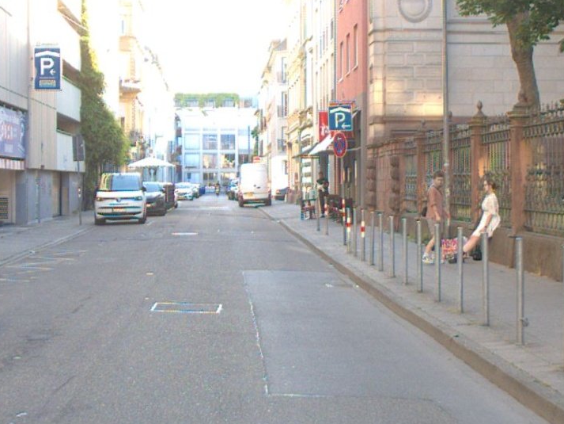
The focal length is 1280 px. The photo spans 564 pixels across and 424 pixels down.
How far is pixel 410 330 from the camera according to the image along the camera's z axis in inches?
561

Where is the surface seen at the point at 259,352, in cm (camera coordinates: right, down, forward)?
(-21, 125, 1203)

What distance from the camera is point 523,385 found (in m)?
9.99

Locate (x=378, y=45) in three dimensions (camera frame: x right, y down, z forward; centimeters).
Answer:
(306, -502, 4041)

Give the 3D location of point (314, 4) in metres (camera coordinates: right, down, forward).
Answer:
(1.63, -10.07, 64.79)

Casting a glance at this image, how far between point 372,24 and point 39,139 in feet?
46.9

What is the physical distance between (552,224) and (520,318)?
25.5 ft

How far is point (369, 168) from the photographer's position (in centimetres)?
4174

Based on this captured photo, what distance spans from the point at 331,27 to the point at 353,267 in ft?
107

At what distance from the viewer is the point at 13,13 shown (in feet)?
140

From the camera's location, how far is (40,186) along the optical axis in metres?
49.9

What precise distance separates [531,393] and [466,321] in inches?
172

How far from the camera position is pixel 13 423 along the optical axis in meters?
8.31

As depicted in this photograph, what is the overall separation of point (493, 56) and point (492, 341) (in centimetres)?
2965

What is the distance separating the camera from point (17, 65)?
43.4 meters

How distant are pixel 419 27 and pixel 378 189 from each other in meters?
5.03

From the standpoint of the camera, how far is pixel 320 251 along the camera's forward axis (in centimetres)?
3068

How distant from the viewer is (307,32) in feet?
227
